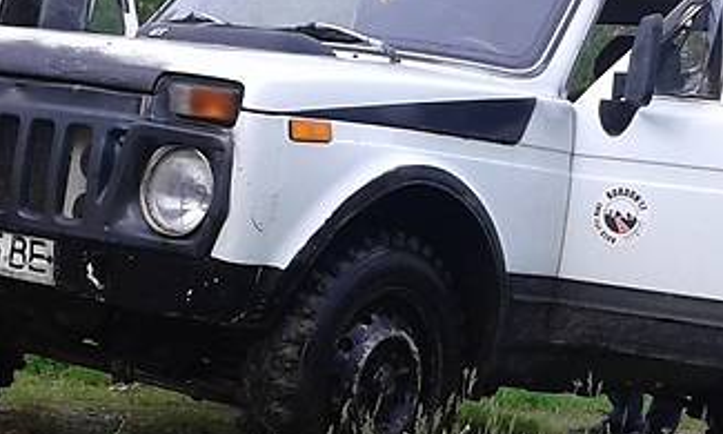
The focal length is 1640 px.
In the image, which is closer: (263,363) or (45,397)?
(263,363)

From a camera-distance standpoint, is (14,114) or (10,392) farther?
(10,392)

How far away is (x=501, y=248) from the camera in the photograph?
5.02 m

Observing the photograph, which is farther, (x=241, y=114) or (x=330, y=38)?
(x=330, y=38)

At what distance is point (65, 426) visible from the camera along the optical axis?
5876 millimetres

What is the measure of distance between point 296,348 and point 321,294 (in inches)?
6.5

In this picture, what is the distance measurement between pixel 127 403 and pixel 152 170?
2.57 meters

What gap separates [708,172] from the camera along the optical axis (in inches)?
203

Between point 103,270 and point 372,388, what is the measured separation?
87 centimetres

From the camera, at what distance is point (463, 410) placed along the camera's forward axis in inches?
284

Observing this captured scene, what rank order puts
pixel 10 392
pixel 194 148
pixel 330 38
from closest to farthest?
pixel 194 148 < pixel 330 38 < pixel 10 392

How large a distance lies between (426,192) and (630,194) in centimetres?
84

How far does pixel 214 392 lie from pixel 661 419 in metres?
2.85

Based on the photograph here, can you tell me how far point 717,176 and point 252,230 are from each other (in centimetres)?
171

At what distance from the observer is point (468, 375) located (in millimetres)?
5031

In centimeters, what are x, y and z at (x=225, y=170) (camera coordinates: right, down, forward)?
(-34, -12, 415)

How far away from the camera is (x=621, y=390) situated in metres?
5.94

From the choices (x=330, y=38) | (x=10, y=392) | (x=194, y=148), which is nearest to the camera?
(x=194, y=148)

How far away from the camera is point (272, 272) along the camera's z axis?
168 inches

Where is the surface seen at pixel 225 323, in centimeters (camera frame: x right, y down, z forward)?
(-36, 28, 431)

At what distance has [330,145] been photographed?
14.4ft

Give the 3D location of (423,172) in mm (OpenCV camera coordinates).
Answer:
(178, -126, 4675)

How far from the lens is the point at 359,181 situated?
4473mm
